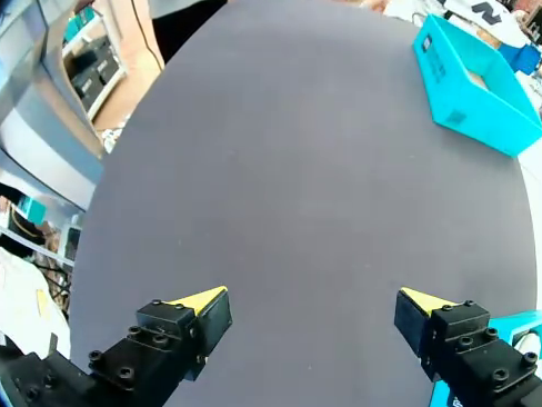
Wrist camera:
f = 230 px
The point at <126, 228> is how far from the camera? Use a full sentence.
Relative to the camera, the point at <126, 228> sits at a depth of 33.2 centimeters.
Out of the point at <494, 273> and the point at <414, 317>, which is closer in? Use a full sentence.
In the depth comparison of the point at <494, 273> and the point at <414, 317>, the closer one is the point at <414, 317>.
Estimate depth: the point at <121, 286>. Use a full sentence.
The range from the camera to the point at <121, 286> is 29.9 centimeters.
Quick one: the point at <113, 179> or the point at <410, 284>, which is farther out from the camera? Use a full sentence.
Between the point at <113, 179> and the point at <410, 284>, the one that lies farther from the camera is the point at <113, 179>.
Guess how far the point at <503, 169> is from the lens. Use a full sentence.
The point at <503, 169> lies at roughly 34.9 centimeters from the camera.
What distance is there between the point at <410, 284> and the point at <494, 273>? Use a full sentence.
The 3D distance between the point at <410, 284> and the point at <494, 273> comes to 21.0 centimeters.
